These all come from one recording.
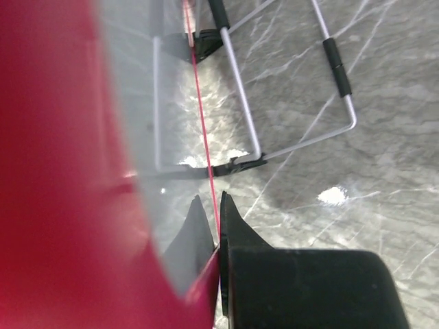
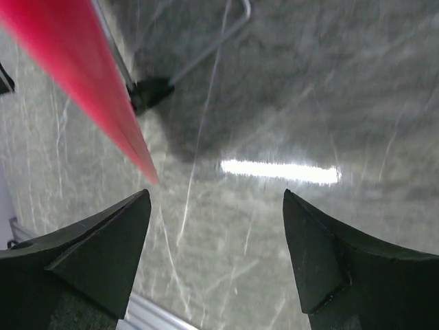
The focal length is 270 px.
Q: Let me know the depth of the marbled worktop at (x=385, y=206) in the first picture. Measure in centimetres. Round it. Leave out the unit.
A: 23
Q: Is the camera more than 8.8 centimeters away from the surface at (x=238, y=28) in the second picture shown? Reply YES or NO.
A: YES.
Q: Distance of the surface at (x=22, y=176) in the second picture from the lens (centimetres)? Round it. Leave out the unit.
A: 58
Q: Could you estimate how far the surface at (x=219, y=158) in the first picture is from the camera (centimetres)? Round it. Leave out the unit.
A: 34
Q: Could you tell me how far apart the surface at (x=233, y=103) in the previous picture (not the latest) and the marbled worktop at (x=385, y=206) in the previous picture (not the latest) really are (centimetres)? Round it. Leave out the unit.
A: 19
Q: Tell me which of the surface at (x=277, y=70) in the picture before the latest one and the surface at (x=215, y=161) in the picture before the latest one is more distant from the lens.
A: surface at (x=215, y=161) in the picture before the latest one
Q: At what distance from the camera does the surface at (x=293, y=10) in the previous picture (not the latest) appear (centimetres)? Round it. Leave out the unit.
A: 26
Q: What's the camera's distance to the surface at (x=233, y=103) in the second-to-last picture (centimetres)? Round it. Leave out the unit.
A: 32
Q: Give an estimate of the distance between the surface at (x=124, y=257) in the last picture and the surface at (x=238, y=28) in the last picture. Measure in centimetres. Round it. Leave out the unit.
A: 18
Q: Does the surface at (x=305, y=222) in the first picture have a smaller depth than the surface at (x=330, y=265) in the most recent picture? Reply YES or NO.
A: NO.
